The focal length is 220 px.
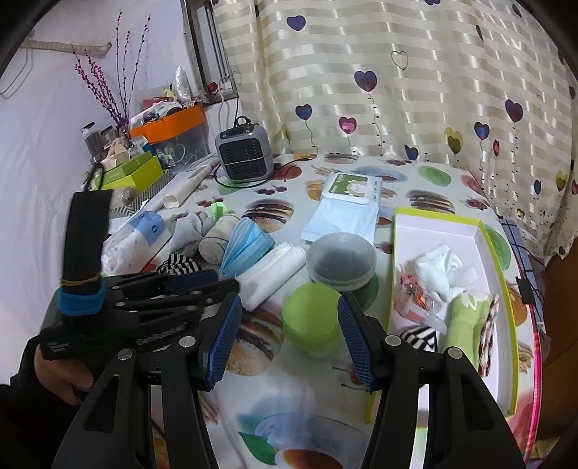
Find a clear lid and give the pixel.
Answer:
[339, 260]

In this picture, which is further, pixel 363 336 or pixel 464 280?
pixel 464 280

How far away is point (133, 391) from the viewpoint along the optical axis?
0.143 feet

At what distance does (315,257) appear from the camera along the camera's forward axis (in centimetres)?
21.7

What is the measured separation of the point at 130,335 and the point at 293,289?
194 millimetres

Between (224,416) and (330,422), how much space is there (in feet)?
0.322

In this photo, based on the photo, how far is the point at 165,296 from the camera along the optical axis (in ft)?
0.632

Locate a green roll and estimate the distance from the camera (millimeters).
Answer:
(465, 324), 150 millimeters

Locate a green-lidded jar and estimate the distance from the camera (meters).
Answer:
(310, 317), 0.167 meters

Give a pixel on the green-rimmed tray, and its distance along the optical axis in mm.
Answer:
(433,231), 286 mm

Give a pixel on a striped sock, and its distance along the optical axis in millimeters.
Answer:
(419, 335), 165 millimeters

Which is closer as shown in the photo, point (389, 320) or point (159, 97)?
point (389, 320)

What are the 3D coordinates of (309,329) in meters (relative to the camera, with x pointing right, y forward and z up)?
(0.017, 0.161, -0.067)

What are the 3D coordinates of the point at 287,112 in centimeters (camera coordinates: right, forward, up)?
(-0.1, 56.0, 37.2)

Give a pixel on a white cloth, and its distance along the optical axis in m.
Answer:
(444,270), 0.175 m

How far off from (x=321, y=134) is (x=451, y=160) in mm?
394

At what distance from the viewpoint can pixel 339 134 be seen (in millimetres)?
550

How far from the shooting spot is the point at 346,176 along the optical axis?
325 mm

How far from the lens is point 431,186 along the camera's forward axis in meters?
0.388

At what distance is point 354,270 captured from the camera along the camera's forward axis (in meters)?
0.196

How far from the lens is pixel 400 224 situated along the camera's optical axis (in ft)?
0.993

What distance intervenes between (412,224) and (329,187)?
139mm
